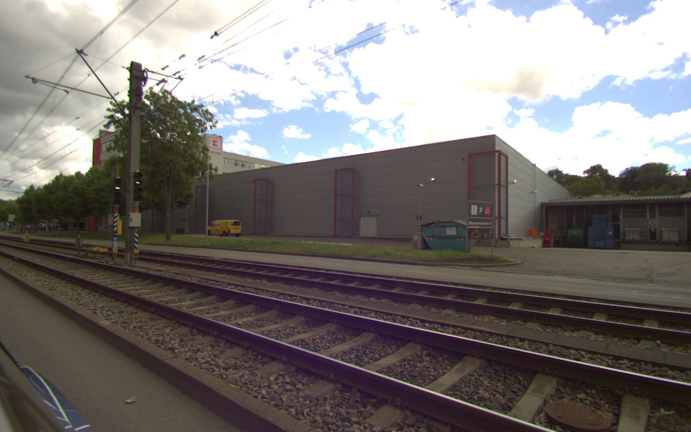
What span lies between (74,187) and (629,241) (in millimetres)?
88796

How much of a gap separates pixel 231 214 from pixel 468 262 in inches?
1731

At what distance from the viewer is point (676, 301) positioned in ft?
25.9

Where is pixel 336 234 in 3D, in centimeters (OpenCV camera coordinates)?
(-103, 207, 4192)

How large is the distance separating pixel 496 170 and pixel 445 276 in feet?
74.8

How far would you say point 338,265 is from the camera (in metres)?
15.6

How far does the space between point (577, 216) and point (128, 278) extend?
2121 inches

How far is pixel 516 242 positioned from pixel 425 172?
1019 cm

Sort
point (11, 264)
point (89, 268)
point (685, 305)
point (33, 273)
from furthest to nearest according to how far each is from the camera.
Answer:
point (11, 264)
point (89, 268)
point (33, 273)
point (685, 305)

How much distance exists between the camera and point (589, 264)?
17.3 m

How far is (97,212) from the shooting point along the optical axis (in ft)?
226

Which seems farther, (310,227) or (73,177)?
(73,177)

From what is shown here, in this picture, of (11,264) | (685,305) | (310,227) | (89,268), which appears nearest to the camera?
(685,305)

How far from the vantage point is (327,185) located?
43.0 meters

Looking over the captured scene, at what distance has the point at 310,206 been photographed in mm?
44567

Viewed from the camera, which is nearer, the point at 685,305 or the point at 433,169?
the point at 685,305

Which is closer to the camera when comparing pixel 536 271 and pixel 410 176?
pixel 536 271

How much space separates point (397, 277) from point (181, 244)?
2760 centimetres

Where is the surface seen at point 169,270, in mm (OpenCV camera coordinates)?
(-5665, 1692, 11667)

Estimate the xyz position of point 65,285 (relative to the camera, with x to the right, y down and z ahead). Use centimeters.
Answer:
(-689, 165, 887)

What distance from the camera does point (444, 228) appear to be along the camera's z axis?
23.7 metres

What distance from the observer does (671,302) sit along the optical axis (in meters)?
7.88

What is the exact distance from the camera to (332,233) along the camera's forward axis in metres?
42.5
